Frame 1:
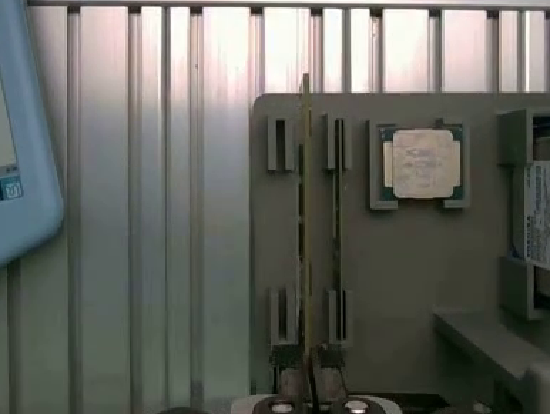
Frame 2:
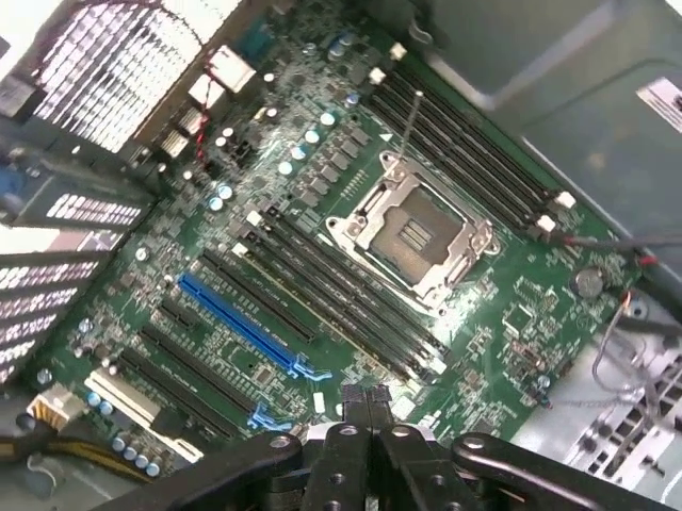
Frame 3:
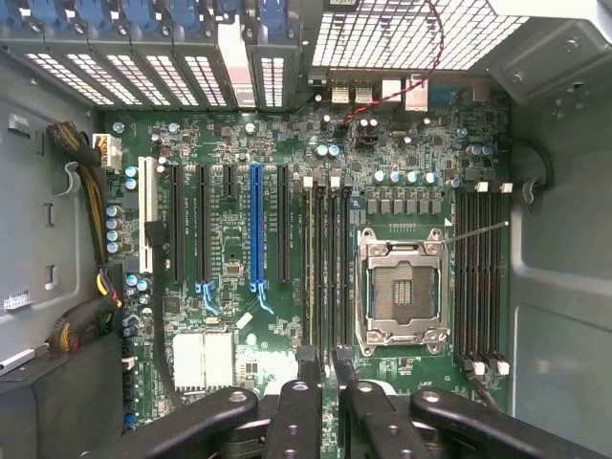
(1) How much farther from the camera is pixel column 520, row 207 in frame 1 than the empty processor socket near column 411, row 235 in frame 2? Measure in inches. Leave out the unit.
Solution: 2.9
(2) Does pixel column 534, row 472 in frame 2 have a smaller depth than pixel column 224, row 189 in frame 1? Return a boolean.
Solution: True
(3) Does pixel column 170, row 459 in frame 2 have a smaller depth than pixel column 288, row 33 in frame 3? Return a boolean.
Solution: False
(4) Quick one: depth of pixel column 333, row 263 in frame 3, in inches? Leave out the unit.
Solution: 11.7
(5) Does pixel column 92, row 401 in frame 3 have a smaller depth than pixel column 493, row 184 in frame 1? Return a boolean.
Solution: True
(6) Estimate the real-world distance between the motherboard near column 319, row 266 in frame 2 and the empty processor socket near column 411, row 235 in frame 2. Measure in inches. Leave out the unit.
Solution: 2.5
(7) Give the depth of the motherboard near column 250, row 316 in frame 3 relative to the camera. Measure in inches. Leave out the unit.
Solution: 11.7
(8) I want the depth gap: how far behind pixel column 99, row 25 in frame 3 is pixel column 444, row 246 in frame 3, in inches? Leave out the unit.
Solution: 5.0
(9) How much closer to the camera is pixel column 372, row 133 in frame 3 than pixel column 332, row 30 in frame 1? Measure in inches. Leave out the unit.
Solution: 2.6
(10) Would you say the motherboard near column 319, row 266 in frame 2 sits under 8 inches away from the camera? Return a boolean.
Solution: False
